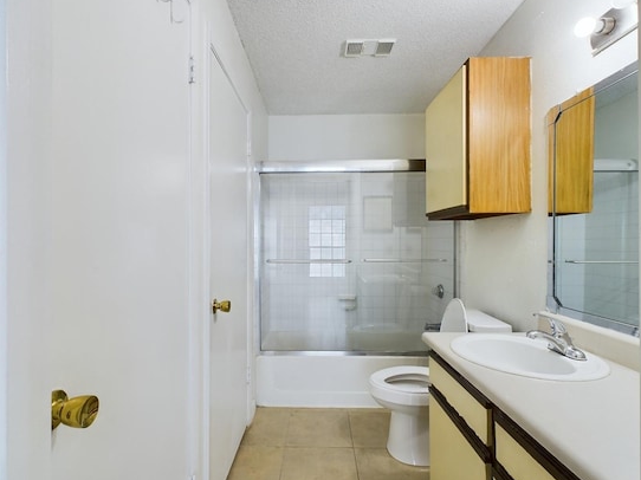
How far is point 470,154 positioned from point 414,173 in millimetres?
1217

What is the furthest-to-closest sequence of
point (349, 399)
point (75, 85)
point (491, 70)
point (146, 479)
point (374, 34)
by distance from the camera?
point (349, 399) → point (374, 34) → point (491, 70) → point (146, 479) → point (75, 85)

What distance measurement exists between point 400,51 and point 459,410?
200cm

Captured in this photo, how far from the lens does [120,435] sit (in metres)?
0.81

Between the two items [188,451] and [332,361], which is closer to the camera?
[188,451]

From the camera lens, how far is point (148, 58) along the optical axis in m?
0.91

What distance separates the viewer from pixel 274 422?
2.48 m

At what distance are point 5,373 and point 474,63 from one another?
77.7 inches

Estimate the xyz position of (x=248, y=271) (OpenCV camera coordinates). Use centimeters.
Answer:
(-48, 20, 235)

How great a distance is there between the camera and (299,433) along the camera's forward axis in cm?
235

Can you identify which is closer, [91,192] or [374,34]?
[91,192]

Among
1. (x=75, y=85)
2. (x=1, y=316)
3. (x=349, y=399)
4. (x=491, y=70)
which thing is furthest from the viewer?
(x=349, y=399)

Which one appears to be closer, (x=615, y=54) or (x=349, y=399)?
(x=615, y=54)

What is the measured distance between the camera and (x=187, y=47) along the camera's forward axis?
1.18 m

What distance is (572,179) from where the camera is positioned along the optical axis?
1.46 meters

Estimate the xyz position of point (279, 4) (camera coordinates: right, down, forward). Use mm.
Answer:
(-207, -1184, 1755)

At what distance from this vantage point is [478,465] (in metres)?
1.16

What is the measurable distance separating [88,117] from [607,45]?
64.3 inches

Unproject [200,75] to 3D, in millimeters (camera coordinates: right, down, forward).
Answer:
(-445, -610, 1288)

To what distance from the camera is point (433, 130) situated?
2147 millimetres

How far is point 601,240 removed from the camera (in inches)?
52.1

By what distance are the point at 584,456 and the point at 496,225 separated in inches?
60.7

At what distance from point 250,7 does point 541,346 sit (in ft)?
6.67
